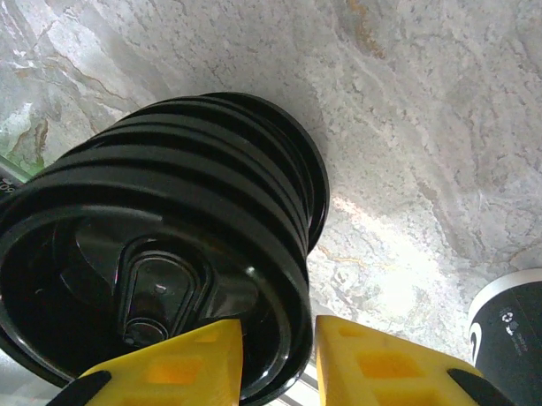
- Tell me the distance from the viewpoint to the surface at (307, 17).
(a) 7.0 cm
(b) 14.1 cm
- b
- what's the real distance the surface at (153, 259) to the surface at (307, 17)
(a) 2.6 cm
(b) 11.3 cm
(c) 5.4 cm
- b
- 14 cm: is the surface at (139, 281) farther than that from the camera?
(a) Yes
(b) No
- b
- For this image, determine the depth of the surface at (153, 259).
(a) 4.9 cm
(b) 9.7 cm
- b
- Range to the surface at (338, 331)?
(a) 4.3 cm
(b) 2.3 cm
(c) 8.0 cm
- c
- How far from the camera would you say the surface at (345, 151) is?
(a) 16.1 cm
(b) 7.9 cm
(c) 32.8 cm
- a
